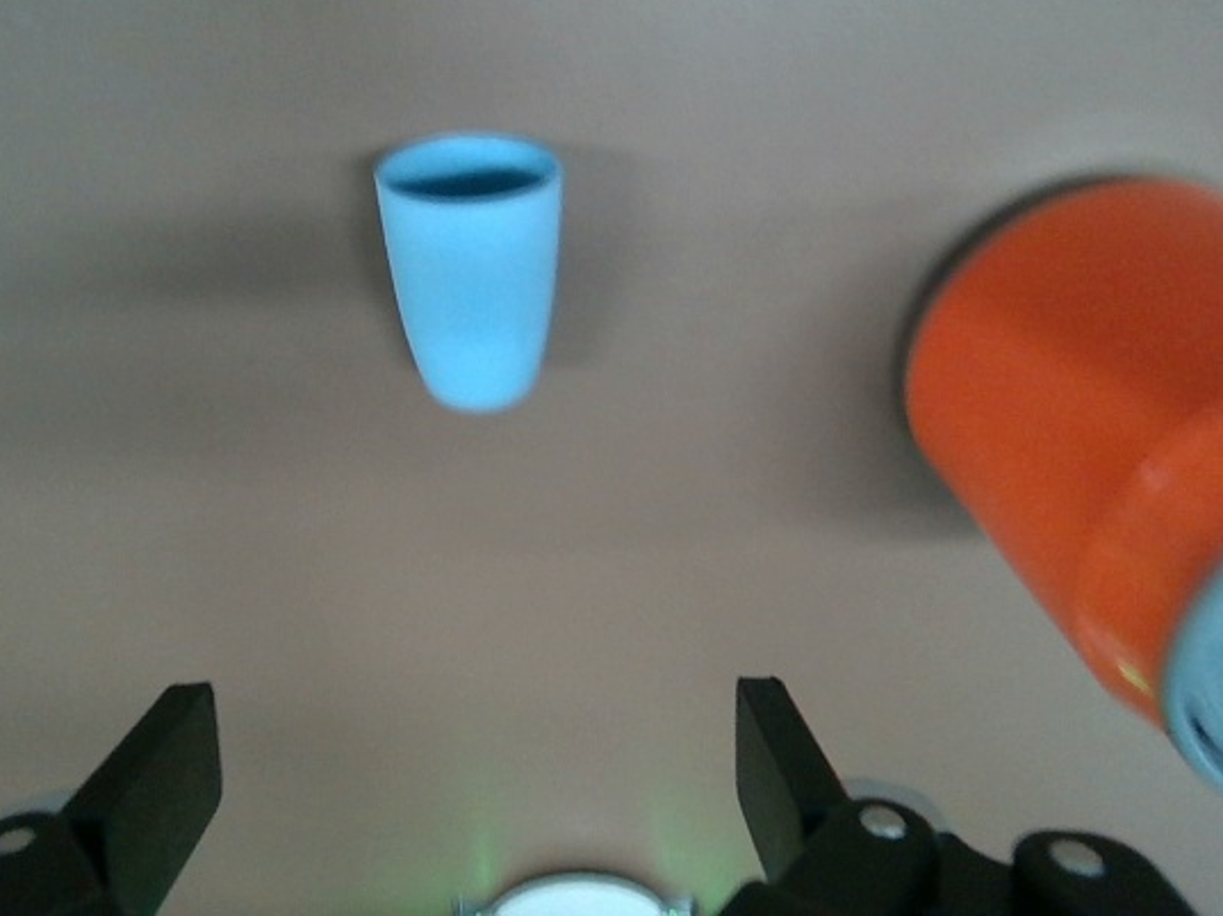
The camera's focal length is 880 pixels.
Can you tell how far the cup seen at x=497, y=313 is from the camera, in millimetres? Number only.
365
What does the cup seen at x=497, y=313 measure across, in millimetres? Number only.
68
